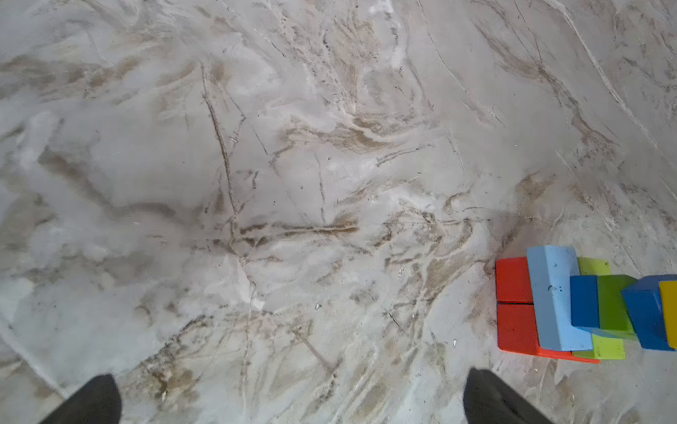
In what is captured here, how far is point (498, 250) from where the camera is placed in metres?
0.292

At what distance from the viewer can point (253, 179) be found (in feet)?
0.688

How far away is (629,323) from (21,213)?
0.324 m

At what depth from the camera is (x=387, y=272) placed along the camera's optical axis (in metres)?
0.241

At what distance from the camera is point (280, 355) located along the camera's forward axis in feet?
0.650

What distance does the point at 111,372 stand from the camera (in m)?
0.159

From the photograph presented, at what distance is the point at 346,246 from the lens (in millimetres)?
231

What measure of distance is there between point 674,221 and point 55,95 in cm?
56.1

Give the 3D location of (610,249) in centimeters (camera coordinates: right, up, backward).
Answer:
(24.4, -3.1, -35.8)

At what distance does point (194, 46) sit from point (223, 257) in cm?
12.5

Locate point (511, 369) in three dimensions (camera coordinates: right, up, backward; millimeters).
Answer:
(121, -105, -275)

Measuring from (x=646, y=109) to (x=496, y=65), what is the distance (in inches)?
9.00

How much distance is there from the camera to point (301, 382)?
201 mm

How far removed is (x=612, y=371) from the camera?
0.324m

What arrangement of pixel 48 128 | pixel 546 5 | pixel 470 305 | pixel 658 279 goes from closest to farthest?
pixel 48 128 → pixel 658 279 → pixel 470 305 → pixel 546 5

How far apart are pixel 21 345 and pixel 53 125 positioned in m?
0.101

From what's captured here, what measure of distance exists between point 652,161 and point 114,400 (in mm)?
526

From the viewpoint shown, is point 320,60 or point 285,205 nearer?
point 285,205

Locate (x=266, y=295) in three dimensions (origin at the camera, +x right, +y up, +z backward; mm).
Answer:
(-43, -45, -201)

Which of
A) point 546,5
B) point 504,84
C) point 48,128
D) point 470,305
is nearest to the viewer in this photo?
point 48,128

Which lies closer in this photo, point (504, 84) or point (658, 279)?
point (658, 279)

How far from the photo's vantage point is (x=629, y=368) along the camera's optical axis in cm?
33.5

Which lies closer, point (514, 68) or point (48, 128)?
point (48, 128)
